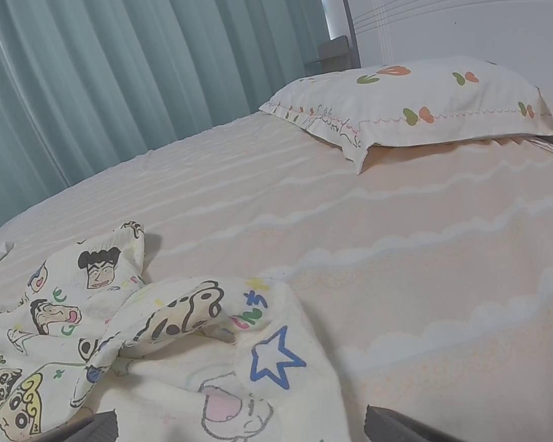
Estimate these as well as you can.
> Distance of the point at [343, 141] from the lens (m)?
0.344 m.
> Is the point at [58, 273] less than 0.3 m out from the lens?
Yes.
